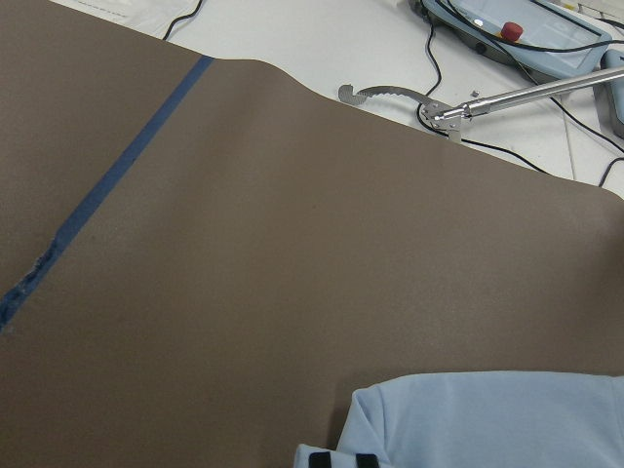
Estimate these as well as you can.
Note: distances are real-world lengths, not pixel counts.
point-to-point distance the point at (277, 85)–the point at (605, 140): 19.8 inches
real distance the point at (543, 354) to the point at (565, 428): 1.6 inches
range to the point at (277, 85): 14.3 inches
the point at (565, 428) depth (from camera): 9.5 inches
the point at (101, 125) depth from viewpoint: 11.7 inches
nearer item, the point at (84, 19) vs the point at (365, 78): The point at (84, 19)
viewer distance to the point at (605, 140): 24.5 inches
